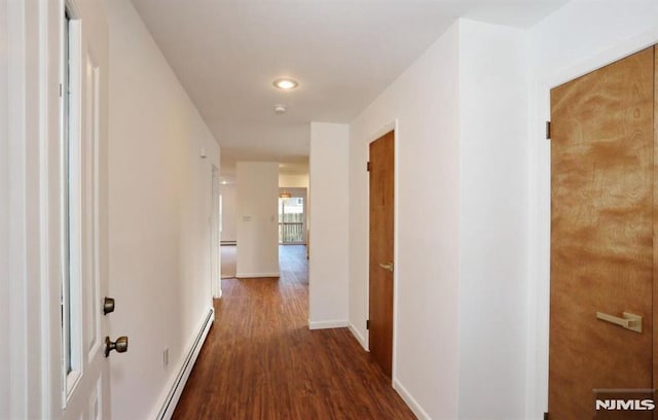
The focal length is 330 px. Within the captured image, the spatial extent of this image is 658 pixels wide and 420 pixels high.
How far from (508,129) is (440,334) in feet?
4.04

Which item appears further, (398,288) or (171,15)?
(398,288)

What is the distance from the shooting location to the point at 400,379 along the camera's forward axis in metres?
2.45

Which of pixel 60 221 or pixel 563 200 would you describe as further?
pixel 563 200

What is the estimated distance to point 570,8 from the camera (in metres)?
1.56

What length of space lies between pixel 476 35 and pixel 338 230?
2428mm

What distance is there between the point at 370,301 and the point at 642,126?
7.79 feet

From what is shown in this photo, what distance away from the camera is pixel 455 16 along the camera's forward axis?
1706 mm

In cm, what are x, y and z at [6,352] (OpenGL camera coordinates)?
(-51, -22, -51)

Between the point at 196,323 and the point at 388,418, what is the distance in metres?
2.00

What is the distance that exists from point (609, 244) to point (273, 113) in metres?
2.90

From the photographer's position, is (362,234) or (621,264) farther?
(362,234)

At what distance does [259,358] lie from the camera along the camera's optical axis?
3.00 metres

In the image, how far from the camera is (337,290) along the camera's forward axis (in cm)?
380

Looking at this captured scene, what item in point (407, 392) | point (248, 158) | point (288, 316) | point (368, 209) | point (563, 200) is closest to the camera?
point (563, 200)

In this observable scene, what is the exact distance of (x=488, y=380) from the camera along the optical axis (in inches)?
70.0

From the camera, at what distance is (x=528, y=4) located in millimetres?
1605

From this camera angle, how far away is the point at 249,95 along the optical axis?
9.29 ft

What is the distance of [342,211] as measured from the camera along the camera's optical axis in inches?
149

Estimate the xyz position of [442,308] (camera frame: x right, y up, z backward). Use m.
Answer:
(0.66, -0.57, -1.90)

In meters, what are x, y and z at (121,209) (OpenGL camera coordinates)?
(-0.93, 0.00, -1.46)

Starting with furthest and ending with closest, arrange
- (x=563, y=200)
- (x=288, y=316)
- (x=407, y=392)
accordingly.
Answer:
(x=288, y=316) > (x=407, y=392) > (x=563, y=200)

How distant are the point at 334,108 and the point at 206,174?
1715mm
